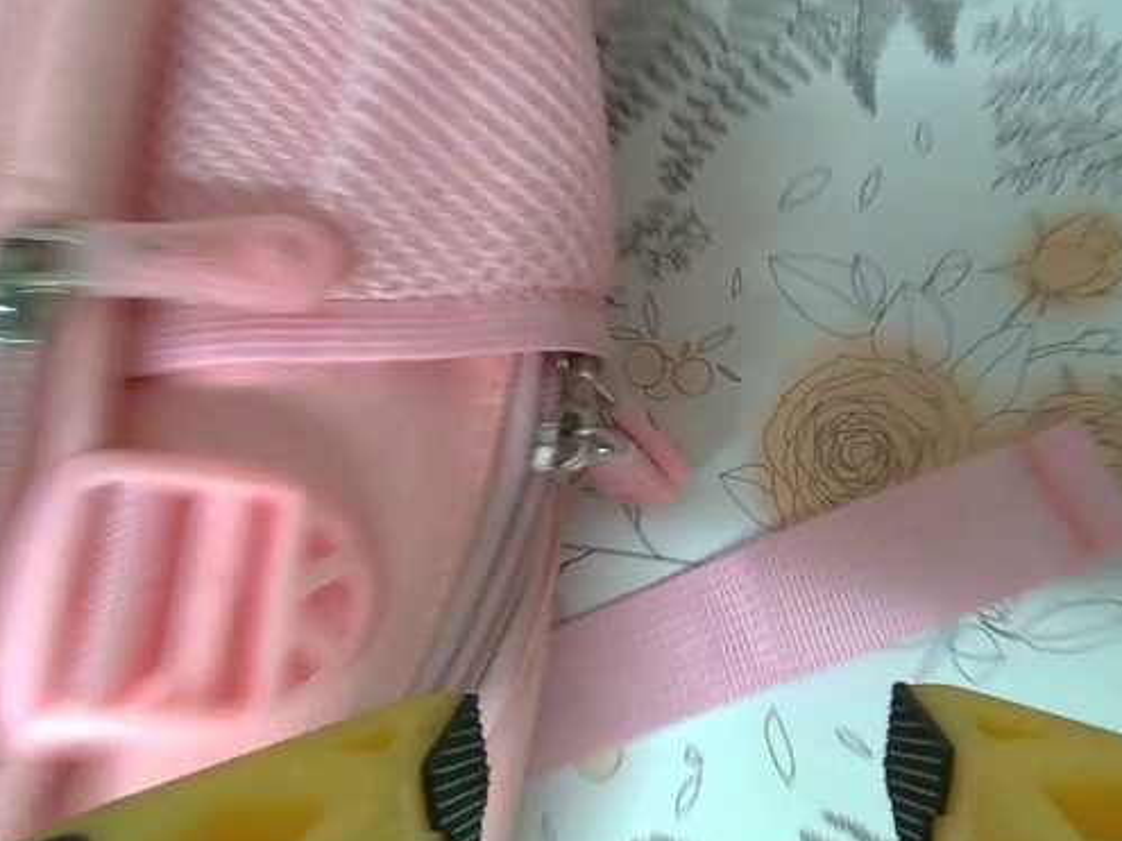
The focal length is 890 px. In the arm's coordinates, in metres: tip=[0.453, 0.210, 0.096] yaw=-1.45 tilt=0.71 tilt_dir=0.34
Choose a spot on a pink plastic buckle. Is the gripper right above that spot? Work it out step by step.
Pink plastic buckle: at (162, 588)
Spot straight below the gripper: (759, 680)
Error right in the image ≈ -0.063 m
Error up in the image ≈ 0.016 m
Image right, in the arm's axes = (cos(yaw), sin(yaw)) = (cos(-1.45), sin(-1.45)) = (0.121, -0.993)
Image up, in the arm's axes = (-sin(yaw), cos(yaw)) = (0.993, 0.121)
Move = error right × image right + error up × image up = -0.063 × (0.121, -0.993) + 0.016 × (0.993, 0.121) = (0.008, 0.064) m
New position = tip + move = (0.453, 0.210) + (0.008, 0.064) = (0.461, 0.274) m
Distance to move = √(0.008² + 0.064²) = 0.064 m
Lined up (within 0.02 m)? 0.064 ≥ 0.02, so no
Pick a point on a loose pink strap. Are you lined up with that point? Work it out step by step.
Loose pink strap: at (851, 576)
Spot straight below the gripper: (759, 680)
Error right in the image ≈ 0.018 m
Error up in the image ≈ 0.019 m
Image right, in the arm's axes = (cos(yaw), sin(yaw)) = (cos(-1.45), sin(-1.45)) = (0.121, -0.993)
Image up, in the arm's axes = (-sin(yaw), cos(yaw)) = (0.993, 0.121)
Move = error right × image right + error up × image up = 0.018 × (0.121, -0.993) + 0.019 × (0.993, 0.121) = (0.021, -0.016) m
New position = tip + move = (0.453, 0.210) + (0.021, -0.016) = (0.474, 0.194) m
Distance to move = √(0.021² + (-0.016)²) = 0.026 m
Lined up (within 0.02 m)? 0.026 ≥ 0.02, so no
